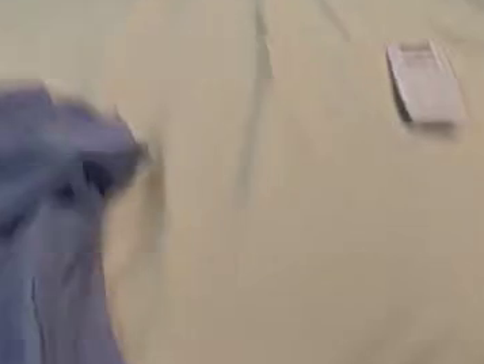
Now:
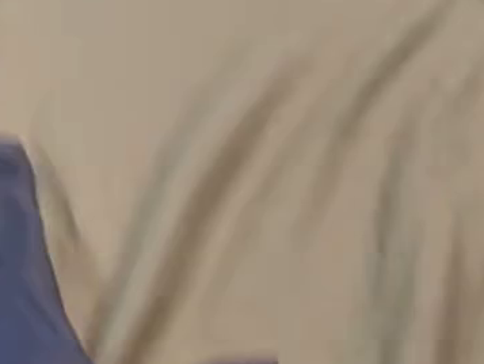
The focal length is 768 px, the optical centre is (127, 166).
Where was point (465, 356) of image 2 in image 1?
out of view
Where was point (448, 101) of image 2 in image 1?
out of view
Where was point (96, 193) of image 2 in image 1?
out of view
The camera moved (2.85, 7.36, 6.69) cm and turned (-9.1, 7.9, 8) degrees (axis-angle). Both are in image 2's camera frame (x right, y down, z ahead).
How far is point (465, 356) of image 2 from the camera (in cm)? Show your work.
Match in image 1: out of view, so can't triangulate
Estimated depth ≈ 23.1 cm
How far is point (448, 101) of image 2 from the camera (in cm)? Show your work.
Match in image 1: out of view, so can't triangulate
Estimated depth ≈ 32.0 cm
